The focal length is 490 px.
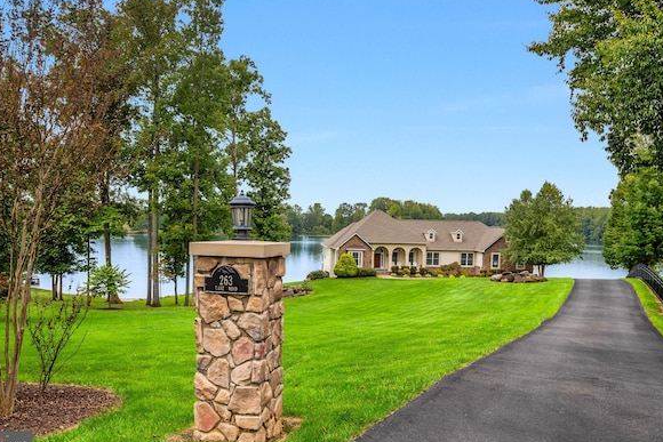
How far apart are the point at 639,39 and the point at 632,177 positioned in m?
32.5

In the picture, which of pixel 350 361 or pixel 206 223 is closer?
pixel 350 361

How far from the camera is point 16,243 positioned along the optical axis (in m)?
6.57

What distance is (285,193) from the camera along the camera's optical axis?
37171 millimetres

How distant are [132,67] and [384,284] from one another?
25.8m

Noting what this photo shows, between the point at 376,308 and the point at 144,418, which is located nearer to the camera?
the point at 144,418

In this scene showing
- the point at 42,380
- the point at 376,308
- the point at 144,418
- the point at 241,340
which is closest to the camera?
the point at 241,340

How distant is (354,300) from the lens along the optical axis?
2743 centimetres

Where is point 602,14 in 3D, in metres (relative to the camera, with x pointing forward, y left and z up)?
(14.11, -7.81, 5.96)

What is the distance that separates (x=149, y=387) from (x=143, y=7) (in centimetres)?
2356

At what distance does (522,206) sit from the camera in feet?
126

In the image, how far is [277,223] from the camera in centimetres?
3591

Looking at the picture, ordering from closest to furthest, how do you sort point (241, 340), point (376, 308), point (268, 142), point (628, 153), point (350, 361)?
1. point (241, 340)
2. point (350, 361)
3. point (628, 153)
4. point (376, 308)
5. point (268, 142)

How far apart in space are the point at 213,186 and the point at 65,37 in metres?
20.9

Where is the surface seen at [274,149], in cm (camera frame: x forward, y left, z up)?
(3716, 436, 553)

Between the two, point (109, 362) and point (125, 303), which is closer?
point (109, 362)

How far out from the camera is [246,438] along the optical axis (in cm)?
541

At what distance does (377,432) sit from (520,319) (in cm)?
1124

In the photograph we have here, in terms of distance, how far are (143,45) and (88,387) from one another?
75.0ft

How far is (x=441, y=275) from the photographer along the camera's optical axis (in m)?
42.1

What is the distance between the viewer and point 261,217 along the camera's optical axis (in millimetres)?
35752

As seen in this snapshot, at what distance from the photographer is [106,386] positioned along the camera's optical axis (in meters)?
8.15

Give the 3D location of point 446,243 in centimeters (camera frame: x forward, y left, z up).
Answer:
(4785, -1120, -223)
